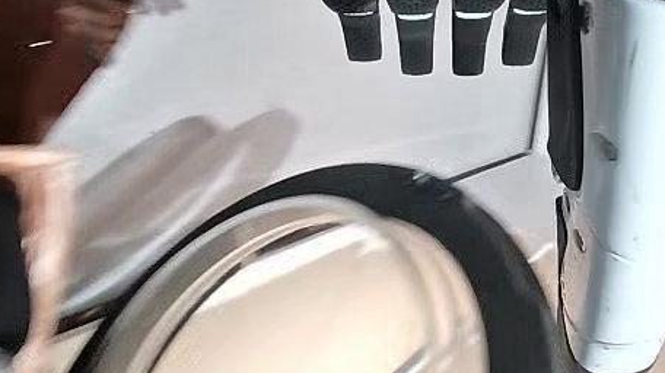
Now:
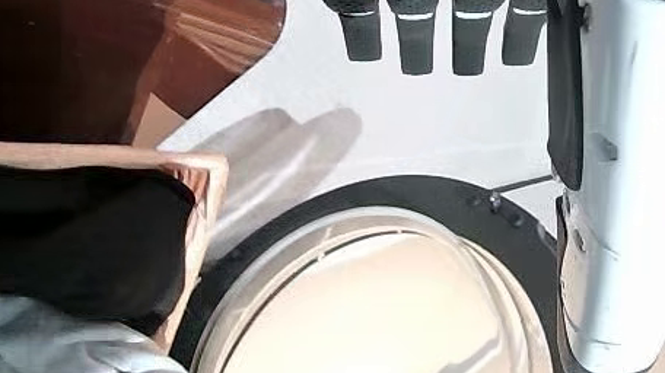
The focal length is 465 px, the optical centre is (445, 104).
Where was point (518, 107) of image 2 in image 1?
[465, 92]
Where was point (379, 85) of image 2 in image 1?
[312, 82]
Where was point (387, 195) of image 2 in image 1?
[313, 185]
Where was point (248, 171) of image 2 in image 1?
[174, 186]
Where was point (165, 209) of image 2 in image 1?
[4, 218]
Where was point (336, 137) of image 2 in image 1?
[272, 142]
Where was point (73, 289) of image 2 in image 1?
out of view
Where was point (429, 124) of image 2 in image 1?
[372, 118]
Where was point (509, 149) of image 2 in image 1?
[462, 136]
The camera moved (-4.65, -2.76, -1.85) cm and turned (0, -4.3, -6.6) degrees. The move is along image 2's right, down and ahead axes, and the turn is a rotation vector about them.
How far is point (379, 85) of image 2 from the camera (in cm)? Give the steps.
In image 1: (312, 82)
Lens distortion: small
With the camera's turn undone = (312, 82) rotated by (0, 4.3, 6.6) degrees = (352, 70)
Shift in x = 352 - 379 = -27 px
Pixels from centre = 352 - 445 = -93 px
Depth = (focal length * move right - pixels from centre * move ahead) / shift = (465 * (-4.65) - (-93) * (-1.85)) / (-27) = (-2162.25 - 172.05) / (-27) = -2334.3 / (-27) = 86.5 cm
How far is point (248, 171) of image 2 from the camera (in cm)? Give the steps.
In image 1: (174, 186)
Lens distortion: small
With the camera's turn undone = (174, 186) rotated by (0, 4.3, 6.6) degrees = (212, 154)
Shift in x = 212 - 248 = -36 px
Pixels from centre = 212 - 445 = -233 px
Depth = (focal length * move right - pixels from centre * move ahead) / shift = (465 * (-4.65) - (-233) * (-1.85)) / (-36) = (-2162.25 - 431.05) / (-36) = -2593.3 / (-36) = 72.0 cm
